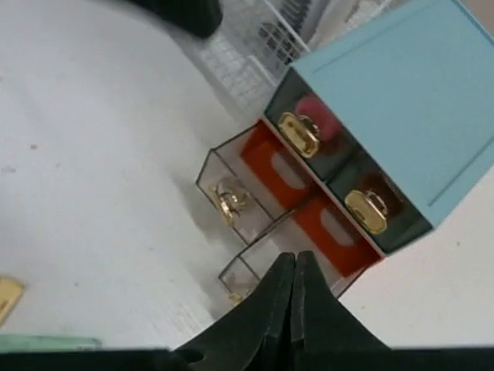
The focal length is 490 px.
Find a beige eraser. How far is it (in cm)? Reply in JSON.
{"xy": [4, 291], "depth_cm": 34.5}
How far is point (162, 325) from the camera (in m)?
0.39
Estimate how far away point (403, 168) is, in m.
0.36
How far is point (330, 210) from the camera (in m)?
0.49
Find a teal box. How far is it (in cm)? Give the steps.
Position in the image: (429, 98)
Opposite edges: (342, 37), (475, 184)
Size in pixels = sqrt((475 - 342)**2 + (184 - 37)**2) = 198 px
Actual size ~ 15.9 cm
Depth = focal length * actual size / size in pixels = 490 * 15.9 / 198 = 39.3 cm
